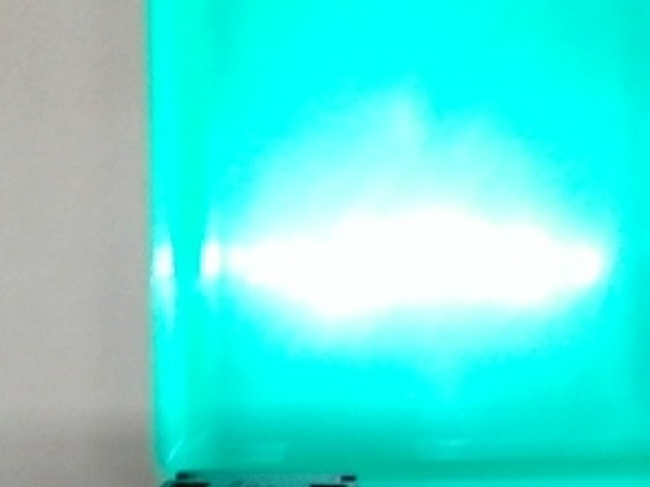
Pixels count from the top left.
Camera-to-point at <383, 262> range?
(A) 15.2 inches
(B) 24.0 inches
A
Distance of the point at <71, 204> from the lens?
(A) 8.2 inches
(B) 4.3 inches
(C) 2.3 inches
(D) 15.6 inches
D
Q: distance between the point at <341, 253> and the point at <474, 69>?
(A) 4.0 inches
(B) 2.4 inches
A
Could you estimate how far the point at <341, 253> is from the camera?
(A) 7.5 inches
(B) 10.7 inches
(C) 15.3 inches
(D) 21.9 inches
C
Can you tell how far the point at <175, 107> is from the camera?
(A) 14.8 inches
(B) 6.9 inches
A
